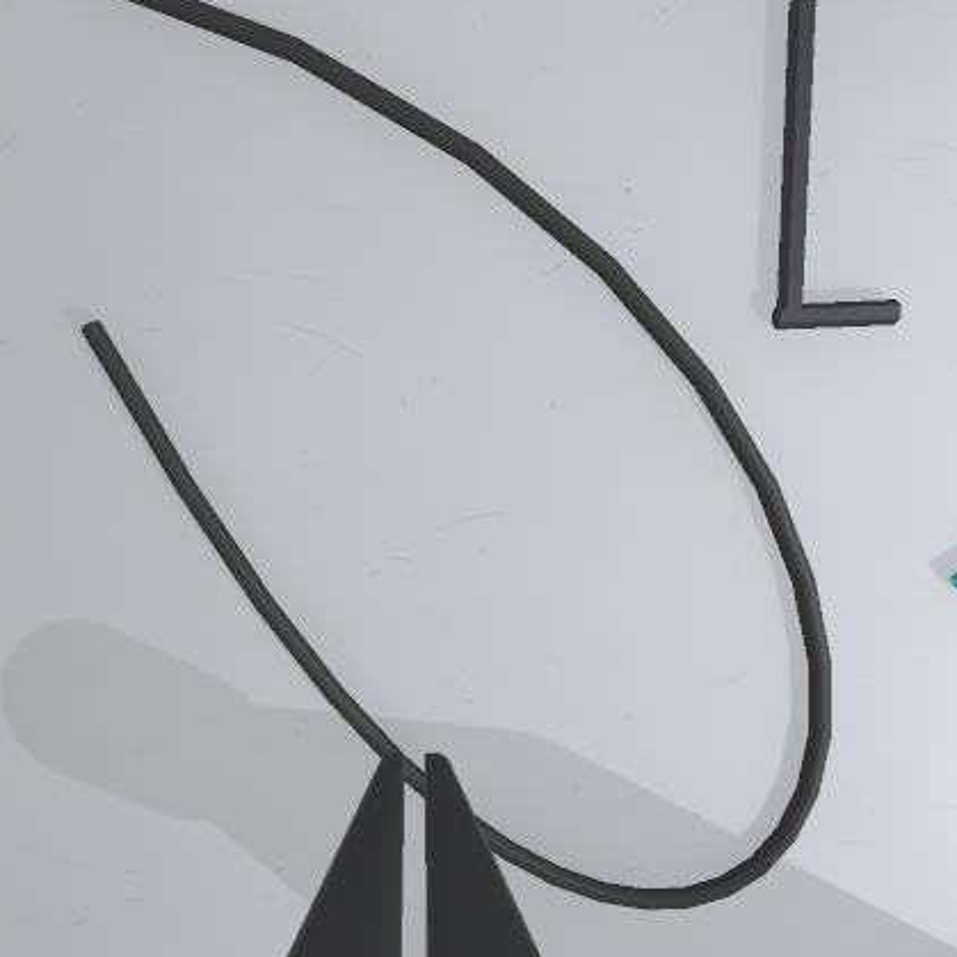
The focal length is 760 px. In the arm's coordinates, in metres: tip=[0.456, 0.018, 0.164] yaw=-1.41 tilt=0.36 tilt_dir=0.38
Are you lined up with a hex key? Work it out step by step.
Hex key: pixel (798, 195)
Where the gripper would land: (440, 605)
Offset right in the picture ≈ 0.089 m
Offset up in the picture ≈ 0.111 m
Picture right, in the arm's axes = (cos(yaw), sin(yaw)) = (cos(-1.41), sin(-1.41)) = (0.160, -0.987)
Picture up, in the arm's axes = (-sin(yaw), cos(yaw)) = (0.987, 0.160)
Move = offset right × picture right + offset up × picture up = 0.089 × (0.160, -0.987) + 0.111 × (0.987, 0.160) = (0.124, -0.070) m
New position = tip + move = (0.456, 0.018) + (0.124, -0.070) = (0.580, -0.052) m
Distance to move = √(0.124² + (-0.070)²) = 0.142 m
Lined up (within 0.02 m)? 0.142 ≥ 0.02, so no
